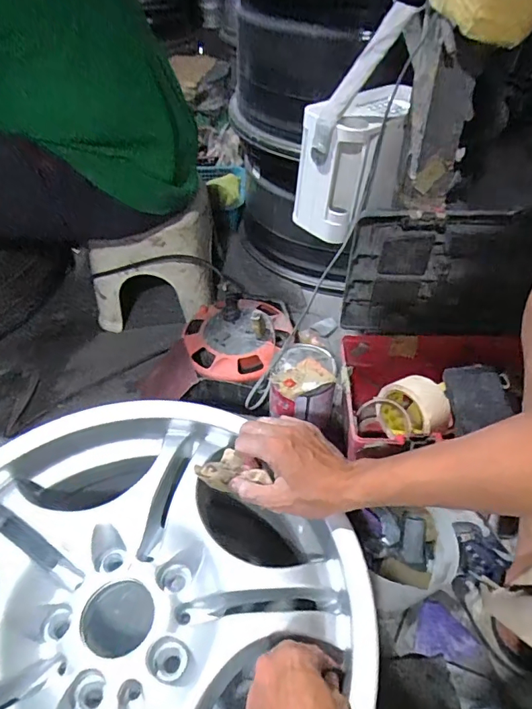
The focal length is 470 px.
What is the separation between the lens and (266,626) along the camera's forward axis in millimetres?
412

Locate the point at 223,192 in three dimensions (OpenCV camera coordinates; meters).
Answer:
(-0.096, -0.365, 1.056)

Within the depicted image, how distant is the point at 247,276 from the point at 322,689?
0.825 meters

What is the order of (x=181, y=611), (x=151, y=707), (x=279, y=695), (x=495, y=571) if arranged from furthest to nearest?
(x=495, y=571) → (x=181, y=611) → (x=151, y=707) → (x=279, y=695)

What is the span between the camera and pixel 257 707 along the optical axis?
340 mm

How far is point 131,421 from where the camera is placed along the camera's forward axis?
570mm

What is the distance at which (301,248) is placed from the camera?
98.9 cm

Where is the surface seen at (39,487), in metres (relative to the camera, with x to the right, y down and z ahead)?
(-0.265, 0.156, 0.551)

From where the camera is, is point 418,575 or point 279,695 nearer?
point 279,695

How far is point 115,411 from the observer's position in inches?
22.47

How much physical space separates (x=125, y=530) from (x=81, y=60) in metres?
0.543

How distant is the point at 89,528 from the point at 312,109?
54.6cm

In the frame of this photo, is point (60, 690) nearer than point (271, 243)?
Yes

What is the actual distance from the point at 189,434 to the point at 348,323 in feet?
1.023

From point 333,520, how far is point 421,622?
0.259 m

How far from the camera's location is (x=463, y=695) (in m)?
0.555

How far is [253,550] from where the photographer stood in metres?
0.652

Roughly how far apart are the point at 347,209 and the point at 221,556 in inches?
17.77

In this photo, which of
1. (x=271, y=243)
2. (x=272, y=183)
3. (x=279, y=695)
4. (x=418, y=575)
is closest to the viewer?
(x=279, y=695)

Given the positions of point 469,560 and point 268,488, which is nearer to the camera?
point 268,488

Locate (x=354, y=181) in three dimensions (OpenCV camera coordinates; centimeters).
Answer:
(11.2, -22.0, 59.9)

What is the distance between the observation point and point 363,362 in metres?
0.750

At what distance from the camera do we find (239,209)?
43.05 inches
